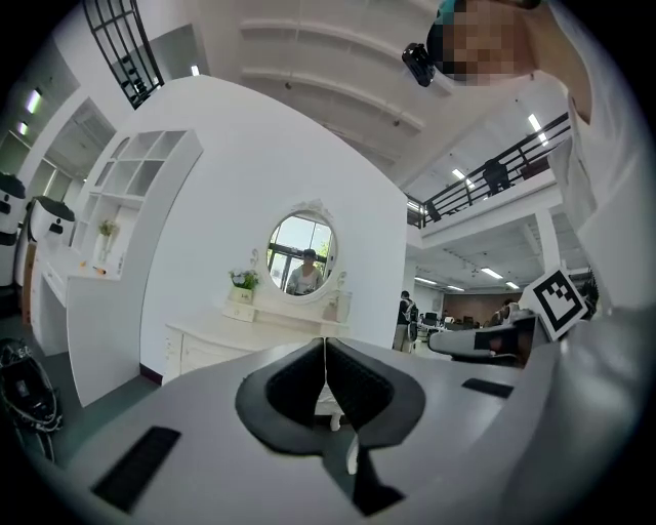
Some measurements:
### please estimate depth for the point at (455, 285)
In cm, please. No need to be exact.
565 centimeters.

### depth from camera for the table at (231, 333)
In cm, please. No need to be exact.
56 centimeters.

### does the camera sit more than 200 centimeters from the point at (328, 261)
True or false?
False.

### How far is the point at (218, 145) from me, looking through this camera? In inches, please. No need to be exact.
38 inches.

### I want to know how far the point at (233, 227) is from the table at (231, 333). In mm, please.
655 millimeters.

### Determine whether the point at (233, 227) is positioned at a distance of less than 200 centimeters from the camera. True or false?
True.

